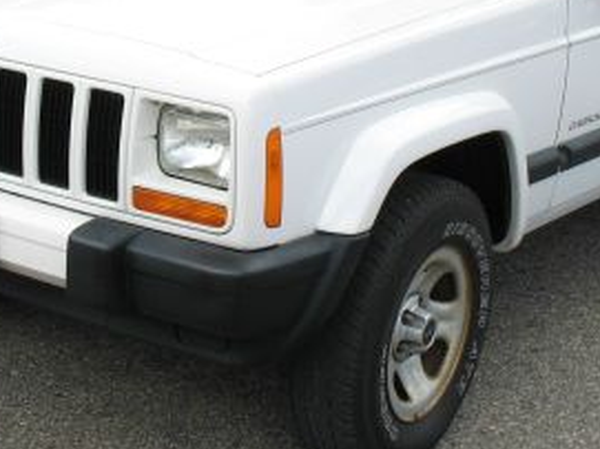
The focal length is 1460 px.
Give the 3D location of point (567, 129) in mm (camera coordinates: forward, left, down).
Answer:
(4518, -824, -294)

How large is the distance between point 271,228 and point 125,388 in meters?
1.24

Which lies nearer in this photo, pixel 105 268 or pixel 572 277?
pixel 105 268

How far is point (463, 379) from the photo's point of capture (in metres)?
4.22

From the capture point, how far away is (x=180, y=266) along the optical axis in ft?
10.9

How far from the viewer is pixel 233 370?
180 inches

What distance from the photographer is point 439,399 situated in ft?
13.6

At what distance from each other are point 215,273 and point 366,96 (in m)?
0.63

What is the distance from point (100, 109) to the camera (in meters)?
3.48

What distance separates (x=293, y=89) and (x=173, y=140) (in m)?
0.31

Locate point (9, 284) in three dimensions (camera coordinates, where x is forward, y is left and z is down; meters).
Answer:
(3.68, 0.73, 0.15)

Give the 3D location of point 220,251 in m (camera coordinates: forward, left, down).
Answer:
(3.37, 0.18, 0.06)

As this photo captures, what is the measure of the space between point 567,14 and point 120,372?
5.72ft

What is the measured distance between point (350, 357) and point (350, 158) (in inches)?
20.0

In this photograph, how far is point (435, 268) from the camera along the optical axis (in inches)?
158

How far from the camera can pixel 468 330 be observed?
4185 millimetres

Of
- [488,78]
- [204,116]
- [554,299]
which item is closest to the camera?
[204,116]

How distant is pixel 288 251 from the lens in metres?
3.39

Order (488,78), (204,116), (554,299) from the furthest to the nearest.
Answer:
(554,299) → (488,78) → (204,116)

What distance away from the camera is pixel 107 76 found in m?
3.43

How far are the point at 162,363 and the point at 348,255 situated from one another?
1.30 meters

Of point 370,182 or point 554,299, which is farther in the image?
point 554,299

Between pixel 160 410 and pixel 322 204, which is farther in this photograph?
pixel 160 410
